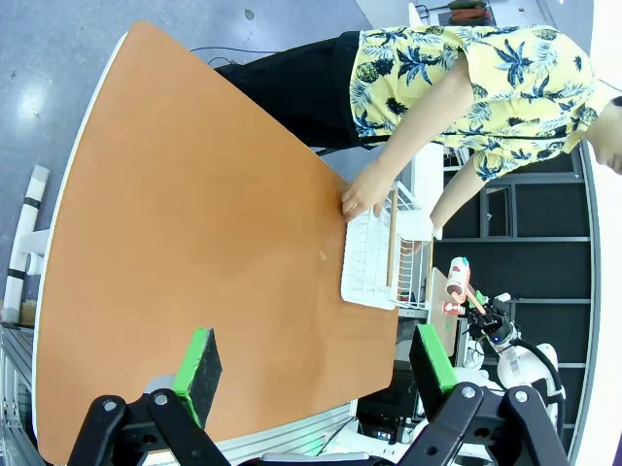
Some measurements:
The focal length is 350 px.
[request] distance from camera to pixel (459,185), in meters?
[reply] 1.031 m.
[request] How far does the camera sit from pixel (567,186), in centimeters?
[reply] 309.8 cm.
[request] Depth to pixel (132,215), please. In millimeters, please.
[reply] 400 mm.
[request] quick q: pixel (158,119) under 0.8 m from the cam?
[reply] Yes.
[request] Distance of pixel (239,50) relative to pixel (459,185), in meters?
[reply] 1.327 m.
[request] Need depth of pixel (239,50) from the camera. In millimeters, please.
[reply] 1649 mm.
